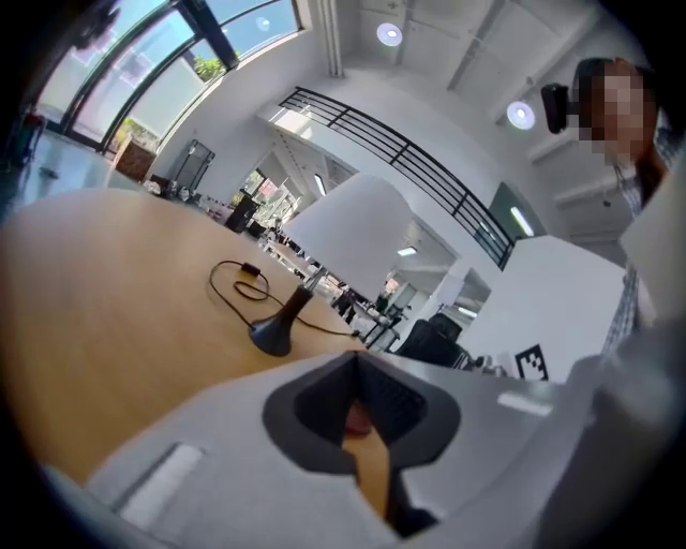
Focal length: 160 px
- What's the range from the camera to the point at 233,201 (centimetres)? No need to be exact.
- Approximately 370 centimetres
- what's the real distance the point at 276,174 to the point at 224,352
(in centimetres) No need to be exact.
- Approximately 578 centimetres
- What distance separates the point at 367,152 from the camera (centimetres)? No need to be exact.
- Approximately 239 centimetres
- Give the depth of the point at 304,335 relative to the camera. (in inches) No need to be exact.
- Approximately 16 inches
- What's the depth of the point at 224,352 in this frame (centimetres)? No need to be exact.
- Approximately 19 centimetres
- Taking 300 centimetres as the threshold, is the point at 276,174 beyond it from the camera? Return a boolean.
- True
